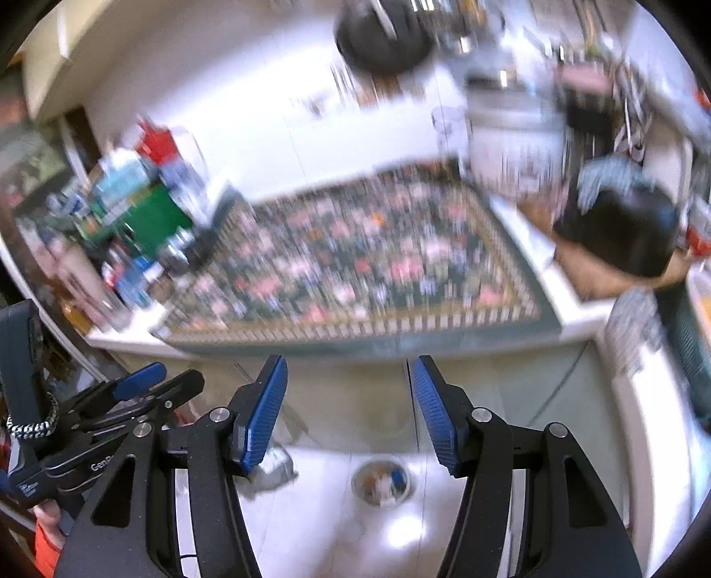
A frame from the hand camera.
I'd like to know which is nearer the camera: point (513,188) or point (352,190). Point (513,188).
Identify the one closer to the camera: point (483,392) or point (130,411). Point (130,411).
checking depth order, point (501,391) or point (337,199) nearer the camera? Point (501,391).
